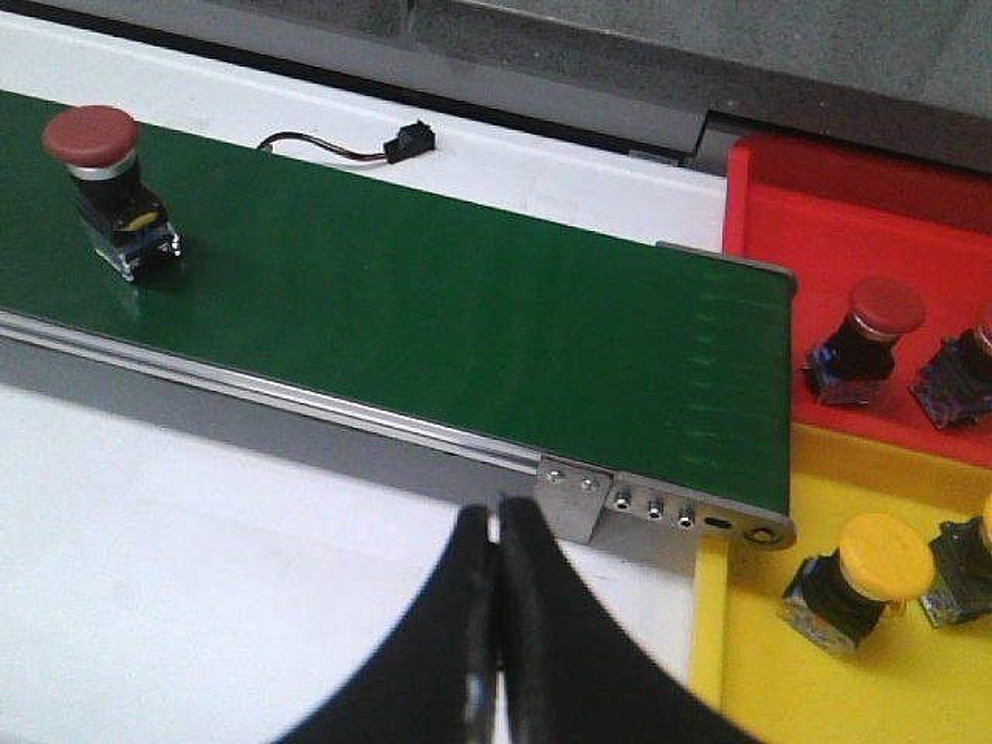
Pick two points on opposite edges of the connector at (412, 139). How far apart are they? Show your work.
Actual size ≈ 3.8 cm
Opposite edges: (385, 150), (433, 132)
Size in the image = √((433 − 385)² + (150 − 132)²) = 51 px
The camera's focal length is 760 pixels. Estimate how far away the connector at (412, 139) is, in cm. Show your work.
Distance = focal length × actual size ÷ size in the image = 760 × 3.8 ÷ 51 = 56.6 cm
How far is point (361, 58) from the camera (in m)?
0.594
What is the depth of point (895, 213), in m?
0.561
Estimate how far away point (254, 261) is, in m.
0.394
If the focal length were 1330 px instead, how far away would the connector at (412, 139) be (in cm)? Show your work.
Distance = focal length × actual size ÷ size in the image = 1330 × 3.8 ÷ 51 = 99.1 cm
